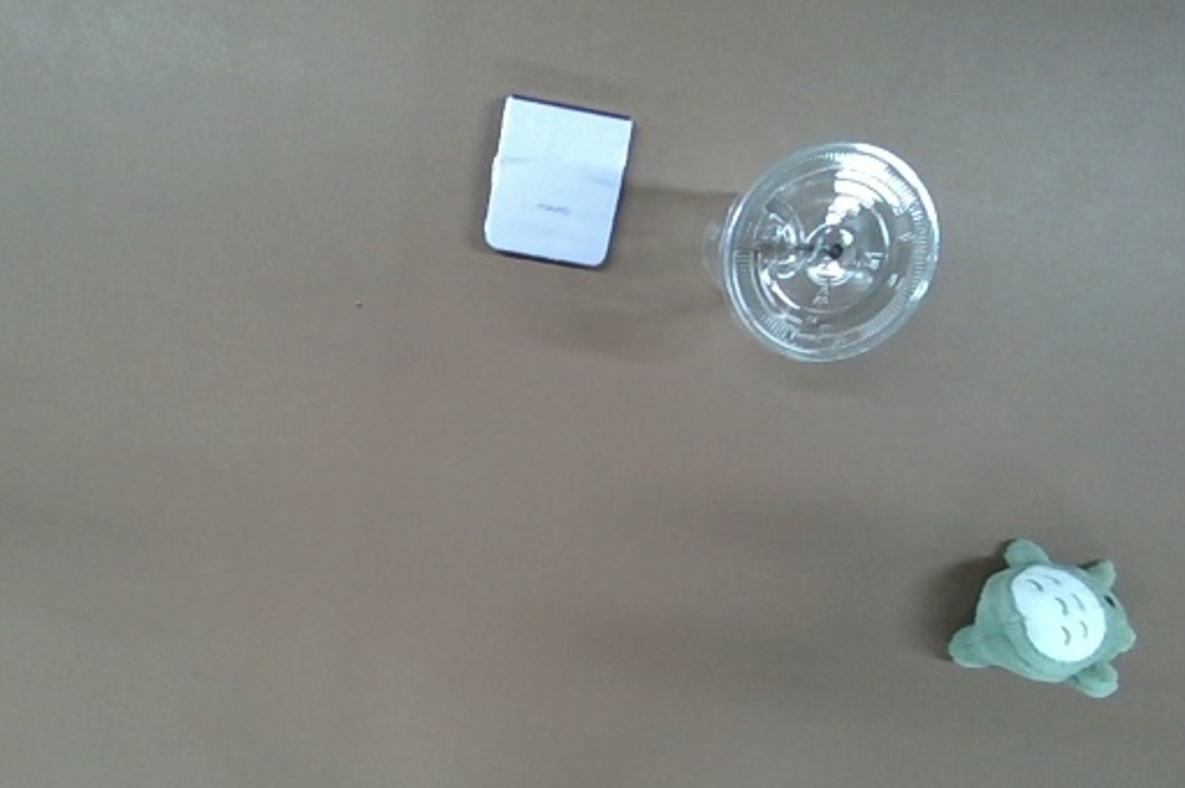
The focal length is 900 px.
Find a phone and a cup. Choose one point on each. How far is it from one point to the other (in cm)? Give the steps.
Phone: at (557, 179), depth ≈ 52.6 cm
Cup: at (831, 249), depth ≈ 41.3 cm
Difference in the image plane ≈ 13.9 cm
Depth difference = 52.6 − 41.3 = 11.3 cm
Total distance = √(difference in the image plane² + depth difference²) = √(13.9² + 11.3²) = 17.9 cm
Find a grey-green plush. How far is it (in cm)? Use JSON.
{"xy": [1047, 622], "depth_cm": 55.1}
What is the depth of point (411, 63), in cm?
51.9
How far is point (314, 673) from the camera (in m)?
0.641
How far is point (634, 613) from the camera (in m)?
0.623
